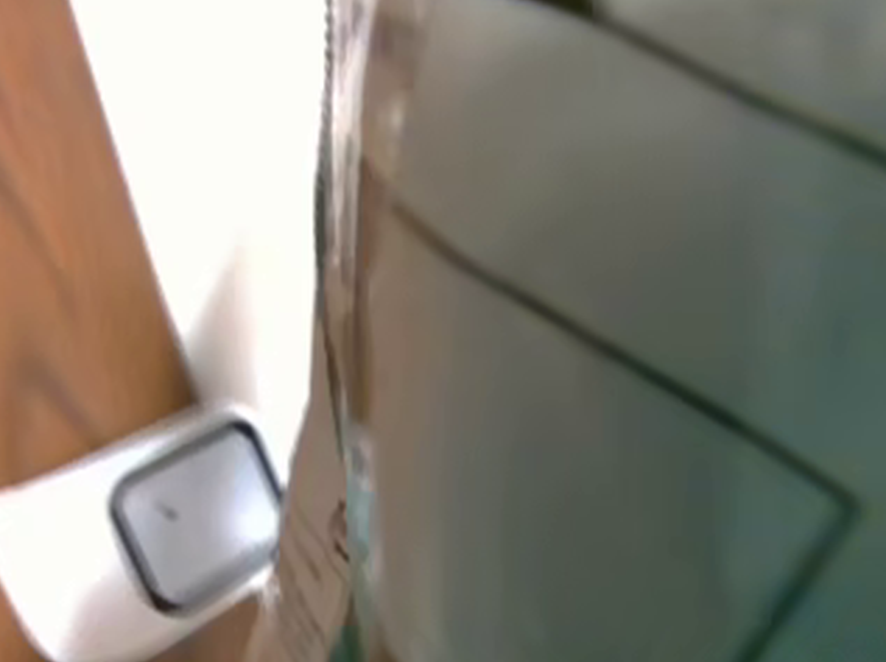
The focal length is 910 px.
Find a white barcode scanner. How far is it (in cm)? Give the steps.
Location: (129, 540)
Endpoints: (103, 450), (180, 635)
Size in pixels = √((180 - 103)² + (635 - 450)²) = 200 px
True size ≈ 9.1 cm
Distance from the camera = focal length × true size / size in pixels = 910 × 9.1 / 200 = 41.4 cm
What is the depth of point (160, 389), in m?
0.52
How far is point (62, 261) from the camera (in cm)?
48.1
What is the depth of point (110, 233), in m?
0.51
